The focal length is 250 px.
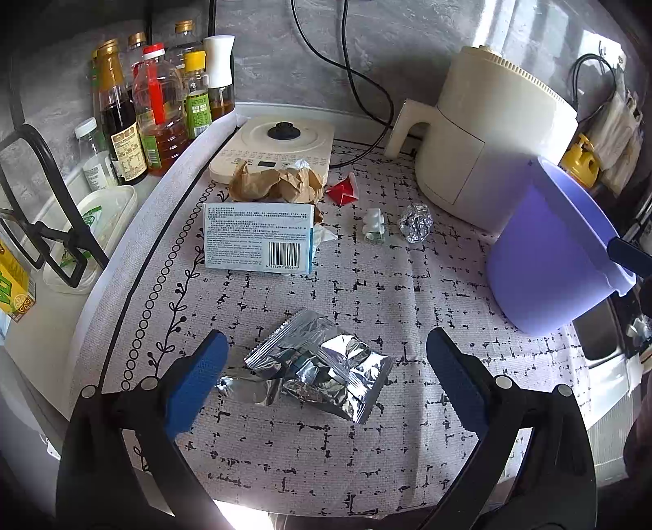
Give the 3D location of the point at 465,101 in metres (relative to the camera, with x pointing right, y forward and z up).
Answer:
(0.177, 0.233, 0.203)

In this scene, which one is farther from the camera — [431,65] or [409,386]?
[431,65]

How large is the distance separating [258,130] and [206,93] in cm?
12.1

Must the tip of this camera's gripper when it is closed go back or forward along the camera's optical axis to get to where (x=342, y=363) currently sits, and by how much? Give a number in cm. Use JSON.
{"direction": "forward", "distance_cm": 4.8}

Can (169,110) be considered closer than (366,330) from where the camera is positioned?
No

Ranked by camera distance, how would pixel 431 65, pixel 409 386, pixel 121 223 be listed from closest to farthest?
pixel 409 386 → pixel 121 223 → pixel 431 65

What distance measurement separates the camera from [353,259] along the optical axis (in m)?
0.275

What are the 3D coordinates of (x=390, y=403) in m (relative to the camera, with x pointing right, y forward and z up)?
(0.056, 0.186, -0.121)

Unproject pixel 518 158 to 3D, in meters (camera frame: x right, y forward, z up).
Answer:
(0.249, 0.232, 0.133)

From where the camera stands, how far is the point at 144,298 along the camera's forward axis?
0.206m

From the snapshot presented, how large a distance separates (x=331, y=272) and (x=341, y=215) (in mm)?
92

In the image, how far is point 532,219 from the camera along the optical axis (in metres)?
0.194

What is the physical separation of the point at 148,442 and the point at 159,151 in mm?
391

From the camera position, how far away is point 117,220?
9.43 inches

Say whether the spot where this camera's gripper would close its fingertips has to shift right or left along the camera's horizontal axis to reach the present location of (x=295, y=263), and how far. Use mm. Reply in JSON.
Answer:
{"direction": "left", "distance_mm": 27}

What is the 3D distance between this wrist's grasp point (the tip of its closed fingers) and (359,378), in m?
0.077

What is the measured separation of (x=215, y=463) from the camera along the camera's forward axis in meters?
0.133

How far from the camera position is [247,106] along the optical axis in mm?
422

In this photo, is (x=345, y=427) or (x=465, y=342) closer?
(x=345, y=427)

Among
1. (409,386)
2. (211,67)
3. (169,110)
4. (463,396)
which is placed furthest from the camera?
(211,67)

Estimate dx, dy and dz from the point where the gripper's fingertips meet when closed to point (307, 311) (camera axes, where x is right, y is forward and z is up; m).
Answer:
(-0.016, 0.094, -0.011)

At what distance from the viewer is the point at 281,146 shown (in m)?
0.356

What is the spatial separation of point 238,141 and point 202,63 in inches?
6.25

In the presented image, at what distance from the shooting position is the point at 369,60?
34.4cm

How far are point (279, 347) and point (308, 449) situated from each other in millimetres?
88

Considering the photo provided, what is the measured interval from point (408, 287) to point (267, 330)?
5.94 inches

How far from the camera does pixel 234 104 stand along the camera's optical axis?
1.271 feet
